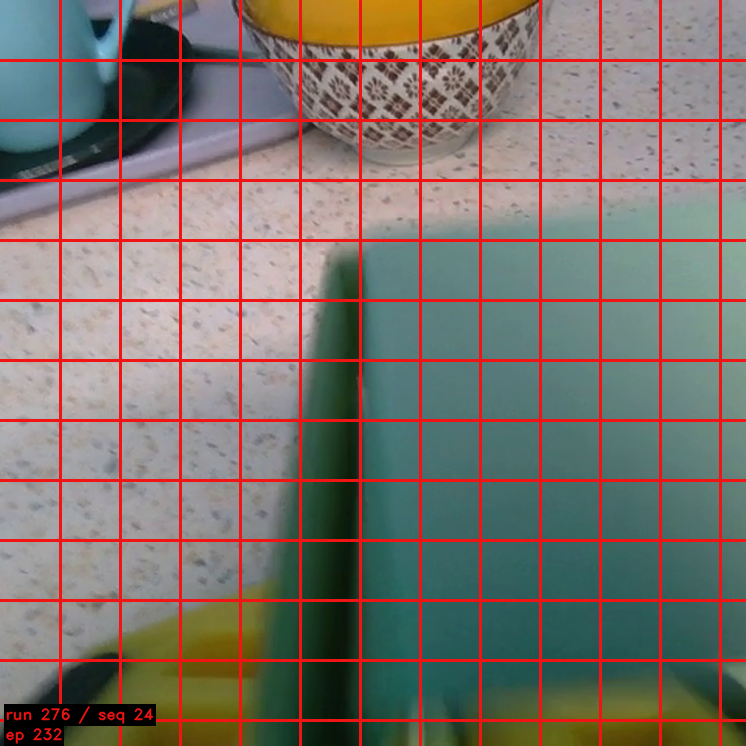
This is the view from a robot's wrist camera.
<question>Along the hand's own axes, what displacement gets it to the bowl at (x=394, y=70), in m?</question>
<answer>0.004 m to the left, then 0.071 m up, then 0.136 m forward</answer>
